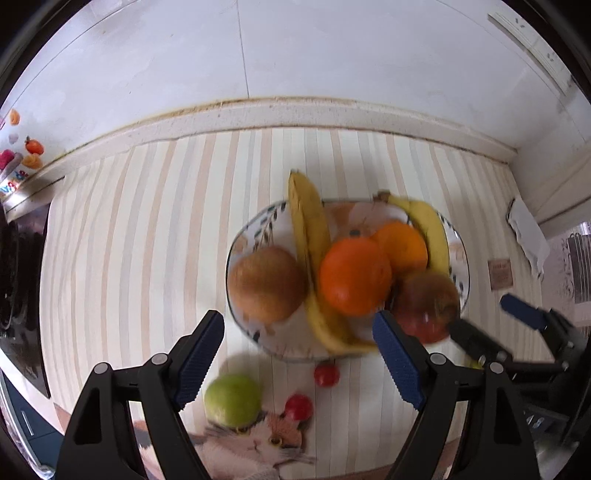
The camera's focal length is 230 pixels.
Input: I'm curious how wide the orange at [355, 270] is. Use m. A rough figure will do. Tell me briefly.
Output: Close to 0.06 meters.
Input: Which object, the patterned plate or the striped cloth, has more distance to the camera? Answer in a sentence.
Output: The striped cloth is further.
